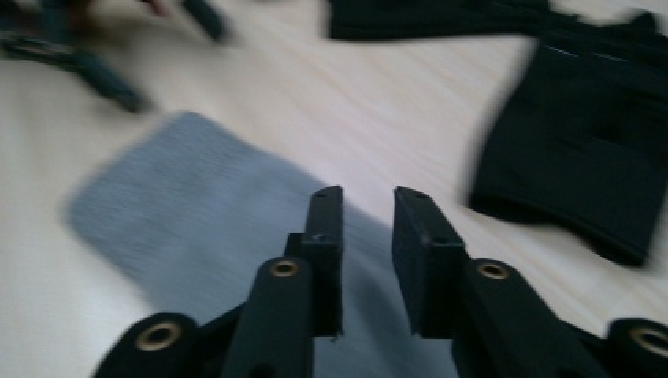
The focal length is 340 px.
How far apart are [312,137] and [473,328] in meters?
0.158

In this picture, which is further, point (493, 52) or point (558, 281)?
point (493, 52)

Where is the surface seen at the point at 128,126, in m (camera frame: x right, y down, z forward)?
(-0.131, -0.041, 0.218)

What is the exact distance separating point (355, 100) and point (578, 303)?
0.161 meters

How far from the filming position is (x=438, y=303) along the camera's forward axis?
0.075 m

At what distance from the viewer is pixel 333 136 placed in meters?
0.207

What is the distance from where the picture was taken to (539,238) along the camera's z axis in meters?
0.170

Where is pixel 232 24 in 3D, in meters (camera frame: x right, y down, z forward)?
(-0.079, -0.132, 0.270)

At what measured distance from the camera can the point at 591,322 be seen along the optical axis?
5.88 inches

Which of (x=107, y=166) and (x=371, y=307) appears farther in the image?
(x=107, y=166)

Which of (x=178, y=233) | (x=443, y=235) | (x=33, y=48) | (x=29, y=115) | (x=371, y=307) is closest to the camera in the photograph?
(x=443, y=235)

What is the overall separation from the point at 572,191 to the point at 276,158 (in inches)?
6.09

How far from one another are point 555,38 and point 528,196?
15.2cm

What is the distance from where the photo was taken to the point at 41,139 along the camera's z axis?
0.703 ft

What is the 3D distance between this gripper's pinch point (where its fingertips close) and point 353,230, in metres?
0.061

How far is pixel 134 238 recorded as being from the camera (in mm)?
177

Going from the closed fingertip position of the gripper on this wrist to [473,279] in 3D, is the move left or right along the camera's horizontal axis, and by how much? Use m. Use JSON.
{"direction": "right", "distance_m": 0.018}

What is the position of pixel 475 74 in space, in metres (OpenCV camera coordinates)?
(0.097, -0.078, 0.232)

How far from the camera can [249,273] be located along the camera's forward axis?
165mm

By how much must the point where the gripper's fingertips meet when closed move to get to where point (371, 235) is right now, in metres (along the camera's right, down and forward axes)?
(0.010, 0.014, 0.058)

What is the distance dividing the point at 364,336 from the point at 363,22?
0.224m

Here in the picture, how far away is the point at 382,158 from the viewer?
197mm

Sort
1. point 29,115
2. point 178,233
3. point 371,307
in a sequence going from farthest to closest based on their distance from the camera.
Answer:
1. point 29,115
2. point 178,233
3. point 371,307

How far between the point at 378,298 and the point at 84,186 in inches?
6.94

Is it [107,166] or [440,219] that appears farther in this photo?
[107,166]

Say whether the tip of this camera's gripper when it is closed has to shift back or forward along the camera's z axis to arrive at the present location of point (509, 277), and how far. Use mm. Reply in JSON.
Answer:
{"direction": "back", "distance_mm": 46}

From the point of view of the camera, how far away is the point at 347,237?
17.0cm
